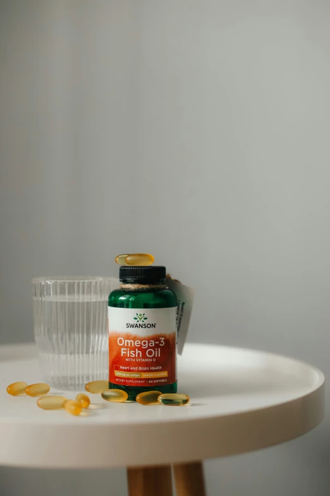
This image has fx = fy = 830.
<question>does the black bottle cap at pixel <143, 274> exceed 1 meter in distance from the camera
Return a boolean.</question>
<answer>False</answer>
